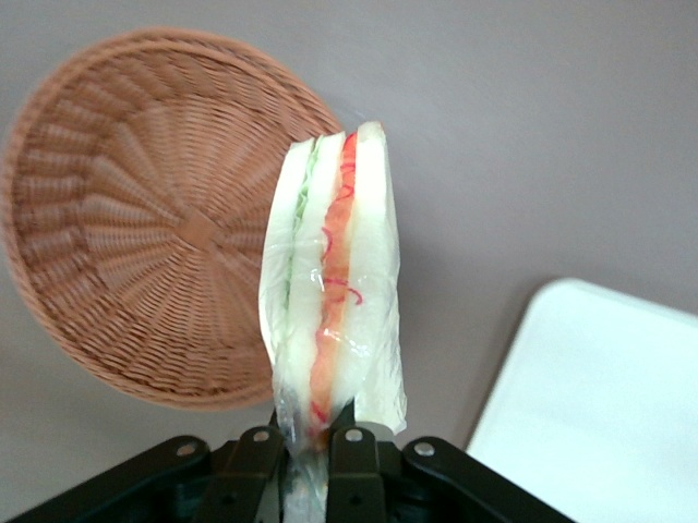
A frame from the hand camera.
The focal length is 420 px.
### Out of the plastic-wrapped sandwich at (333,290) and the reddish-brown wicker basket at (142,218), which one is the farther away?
The reddish-brown wicker basket

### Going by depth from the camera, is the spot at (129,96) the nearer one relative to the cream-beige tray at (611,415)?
Yes

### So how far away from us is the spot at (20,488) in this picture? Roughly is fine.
45 centimetres

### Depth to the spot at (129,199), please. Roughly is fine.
36 centimetres

